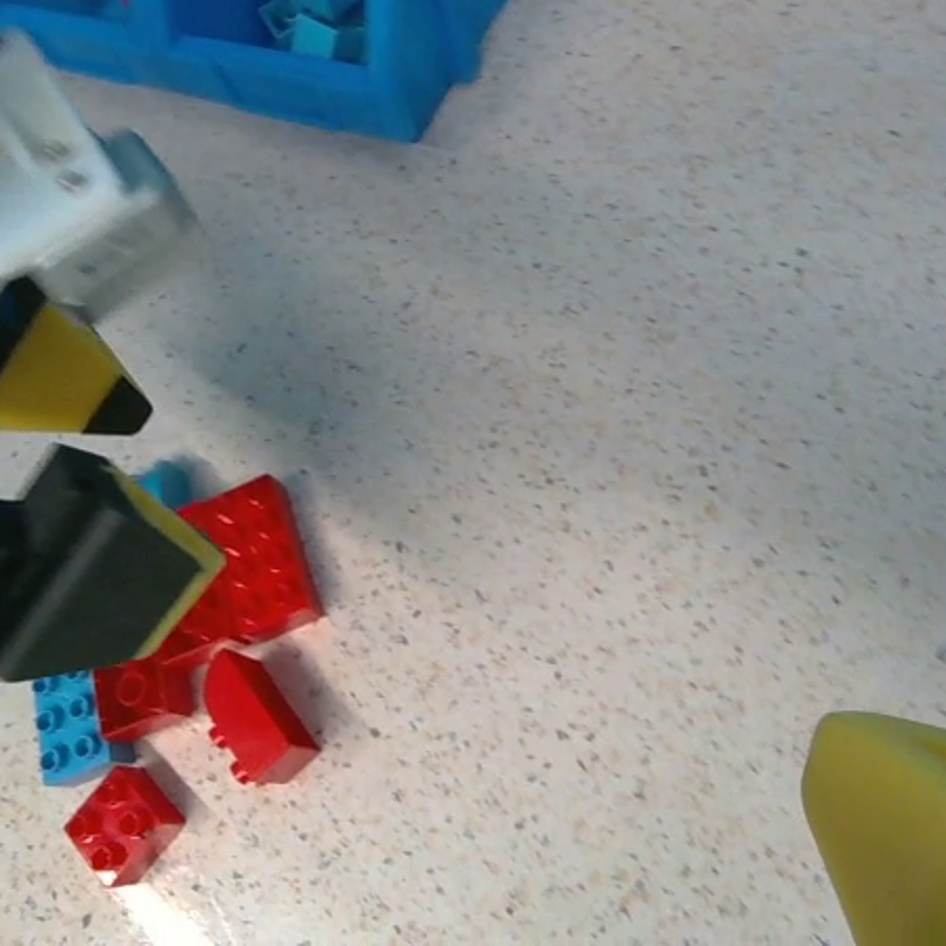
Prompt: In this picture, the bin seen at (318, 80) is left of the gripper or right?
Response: left

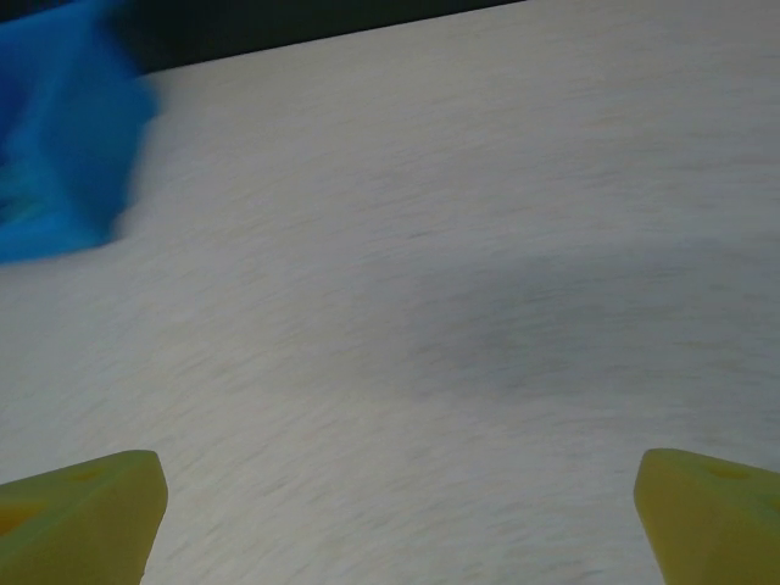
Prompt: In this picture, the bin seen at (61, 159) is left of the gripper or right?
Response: left

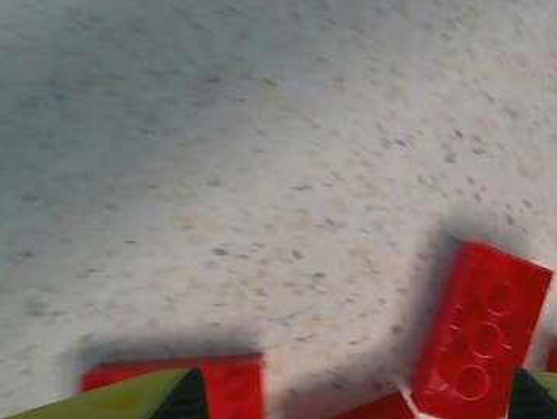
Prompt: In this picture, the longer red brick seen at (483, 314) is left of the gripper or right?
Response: right

